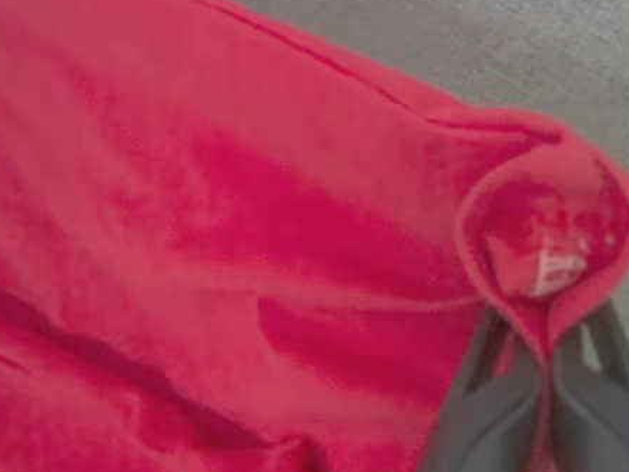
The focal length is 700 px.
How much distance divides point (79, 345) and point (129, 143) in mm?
53

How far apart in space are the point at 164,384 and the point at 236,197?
0.051m

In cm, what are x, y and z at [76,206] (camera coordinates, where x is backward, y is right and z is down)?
(-20.2, -5.8, -0.8)

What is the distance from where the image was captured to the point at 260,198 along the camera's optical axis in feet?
0.584

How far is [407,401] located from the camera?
0.163 metres

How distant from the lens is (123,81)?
19.3cm

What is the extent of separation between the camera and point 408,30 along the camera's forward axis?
0.662 ft

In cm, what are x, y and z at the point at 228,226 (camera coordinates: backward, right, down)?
(-18.3, -1.9, -0.3)

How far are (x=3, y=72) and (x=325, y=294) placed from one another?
0.341 ft

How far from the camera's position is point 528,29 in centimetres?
19.2

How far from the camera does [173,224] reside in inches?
7.49

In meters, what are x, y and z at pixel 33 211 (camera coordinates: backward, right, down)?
(-0.208, -0.069, -0.007)

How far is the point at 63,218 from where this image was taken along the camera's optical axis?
0.670 ft

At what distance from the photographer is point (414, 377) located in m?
0.164

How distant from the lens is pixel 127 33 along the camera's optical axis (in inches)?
7.35

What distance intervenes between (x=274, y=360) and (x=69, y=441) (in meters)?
0.056
